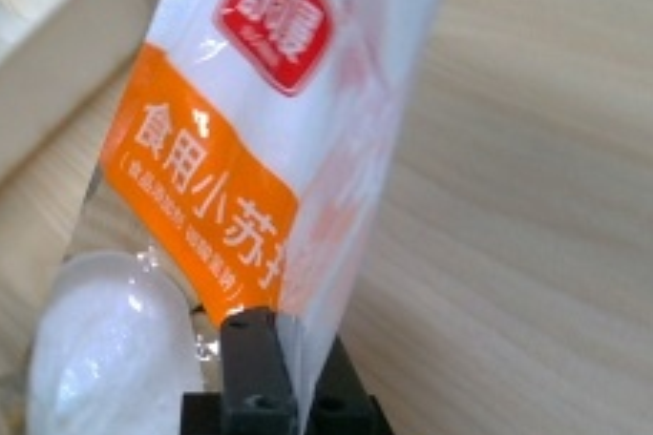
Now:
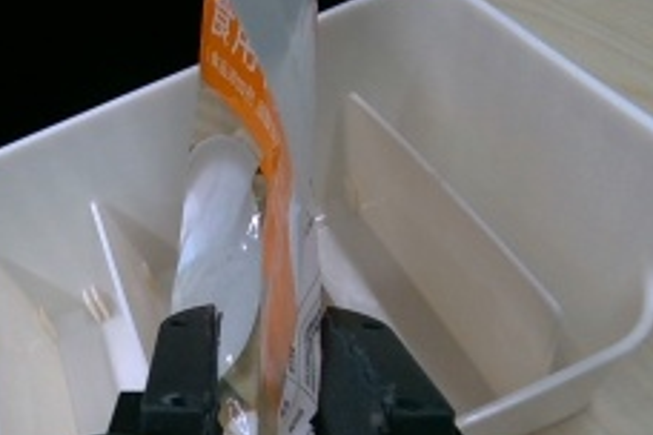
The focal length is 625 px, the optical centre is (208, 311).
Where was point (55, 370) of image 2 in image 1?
out of view
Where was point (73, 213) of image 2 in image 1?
out of view
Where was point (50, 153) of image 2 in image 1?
out of view
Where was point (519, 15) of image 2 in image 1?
out of view
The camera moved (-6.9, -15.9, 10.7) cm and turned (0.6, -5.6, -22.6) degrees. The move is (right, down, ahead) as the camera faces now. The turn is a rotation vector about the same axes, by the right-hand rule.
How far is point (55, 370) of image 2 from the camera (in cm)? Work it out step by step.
In image 1: out of view, so can't triangulate
Estimated depth ≈ 26.4 cm
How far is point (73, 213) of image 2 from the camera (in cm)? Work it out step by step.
In image 1: out of view, so can't triangulate
Estimated depth ≈ 24.4 cm
